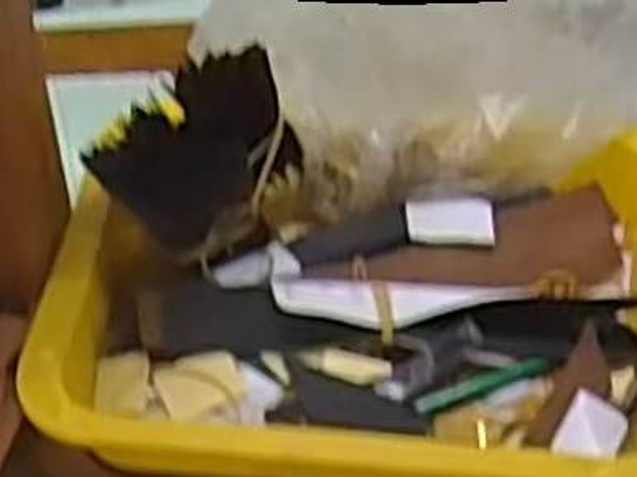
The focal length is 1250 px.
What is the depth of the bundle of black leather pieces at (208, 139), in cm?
52.1
